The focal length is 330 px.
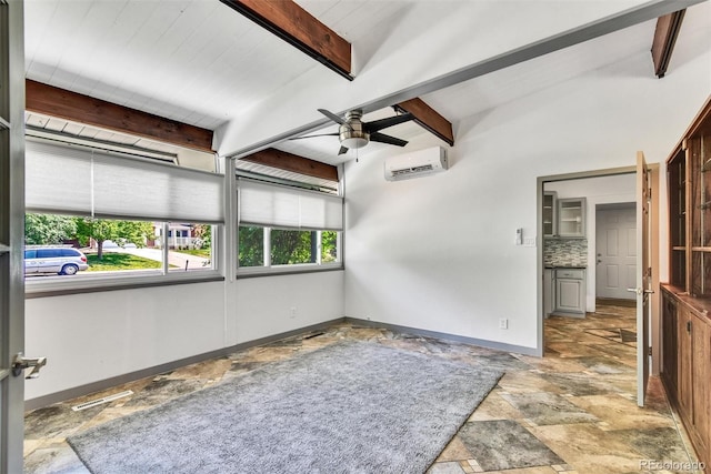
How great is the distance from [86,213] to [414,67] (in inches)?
116

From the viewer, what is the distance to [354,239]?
5.38m

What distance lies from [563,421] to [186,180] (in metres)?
3.96

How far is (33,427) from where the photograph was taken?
2326mm

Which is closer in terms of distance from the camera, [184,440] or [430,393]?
[184,440]

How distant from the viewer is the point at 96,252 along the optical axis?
3.04 m

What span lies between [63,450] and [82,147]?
2.28 m

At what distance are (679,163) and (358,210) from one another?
370cm

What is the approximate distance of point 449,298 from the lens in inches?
173

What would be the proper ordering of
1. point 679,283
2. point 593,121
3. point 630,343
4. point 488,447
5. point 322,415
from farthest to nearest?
point 630,343 → point 593,121 → point 679,283 → point 322,415 → point 488,447

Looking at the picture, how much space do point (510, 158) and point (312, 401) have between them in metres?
3.37

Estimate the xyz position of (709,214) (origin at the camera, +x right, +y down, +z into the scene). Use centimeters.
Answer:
(235, -15, 221)

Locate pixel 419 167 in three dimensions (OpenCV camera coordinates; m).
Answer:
(0.84, -0.93, 4.41)

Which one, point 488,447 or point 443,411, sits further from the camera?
point 443,411

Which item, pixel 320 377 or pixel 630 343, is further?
pixel 630 343

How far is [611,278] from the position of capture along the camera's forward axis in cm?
689

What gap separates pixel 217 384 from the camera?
3.03 metres

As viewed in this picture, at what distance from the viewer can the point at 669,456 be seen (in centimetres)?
196

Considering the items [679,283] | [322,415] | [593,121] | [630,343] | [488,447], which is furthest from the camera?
[630,343]

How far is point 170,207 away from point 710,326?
4.11 metres

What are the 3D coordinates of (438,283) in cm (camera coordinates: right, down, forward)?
(112, 63, 449)

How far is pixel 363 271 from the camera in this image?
5266mm

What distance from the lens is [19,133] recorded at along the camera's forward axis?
997 millimetres
